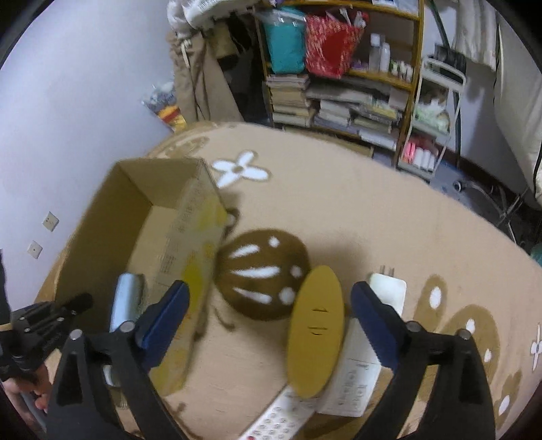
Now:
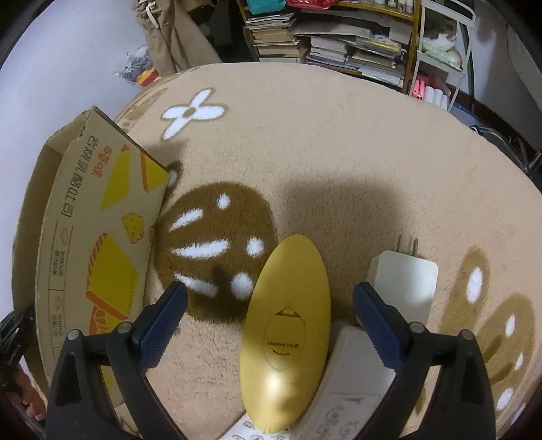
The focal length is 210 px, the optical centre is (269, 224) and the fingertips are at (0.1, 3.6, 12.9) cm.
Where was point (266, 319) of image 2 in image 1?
[305, 313]
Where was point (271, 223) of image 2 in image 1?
[306, 258]
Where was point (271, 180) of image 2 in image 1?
[306, 230]
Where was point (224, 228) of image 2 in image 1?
[275, 259]
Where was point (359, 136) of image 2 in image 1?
[362, 204]
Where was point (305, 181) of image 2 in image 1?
[327, 232]
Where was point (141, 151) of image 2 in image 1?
[218, 197]
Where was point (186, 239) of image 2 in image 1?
[245, 264]
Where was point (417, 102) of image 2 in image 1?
[404, 175]
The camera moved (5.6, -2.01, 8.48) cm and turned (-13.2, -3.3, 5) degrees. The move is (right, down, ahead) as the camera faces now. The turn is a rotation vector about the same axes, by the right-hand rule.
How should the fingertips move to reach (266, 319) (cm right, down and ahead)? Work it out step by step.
Same point in image 1: (305, 313)
Lens distortion: small
Corrected for the turn = (305, 313) rotated by (13.2, 3.3, -5) degrees = (320, 257)
Disparity in y = 257 − 319 = -62 px
Pixels from centre = 257 − 224 = 33 px
Depth = (focal length × move down − pixels from centre × move ahead) ÷ disparity = (210 × (-2.01) − 33 × 8.48) ÷ (-62) = (-422.1 − 279.84) ÷ (-62) = -701.94 ÷ (-62) = 11.3 cm
Right of the camera ≈ -0.2 cm
Down from the camera ≈ 5.5 cm
Offset = (right, down, depth) − fingertips = (-0.2, 5.5, 11.3) − (0.1, 3.6, 12.9) = (-0.3, 1.9, -1.6) cm
Between the fingers? maybe
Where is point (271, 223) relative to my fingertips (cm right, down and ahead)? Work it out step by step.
Same point in image 1: (306, 258)
Lens distortion: small
Corrected for the turn = (306, 258) rotated by (13.2, 3.3, -5) degrees = (319, 206)
Disparity in x = 319 − 271 = 48 px
Pixels from centre = 319 − 269 = 50 px
Depth = (focal length × move right − pixels from centre × move ahead) ÷ disparity = (210 × 5.6 − 50 × 8.48) ÷ 48 = (1176 − 424) ÷ 48 = 752 ÷ 48 = 15.7 cm
Right of the camera = (x − centre x) × depth ÷ focal length = (271 − 269) × 15.7 ÷ 210 = 0.1 cm
Down from the camera = (y − centre y) × depth ÷ focal length = (223 − 224) × 15.7 ÷ 210 = -0.1 cm
Offset = (right, down, depth) − fingertips = (0.1, -0.1, 15.7) − (0.1, 3.6, 12.9) = (0.0, -3.7, 2.8) cm
Between the fingers? no
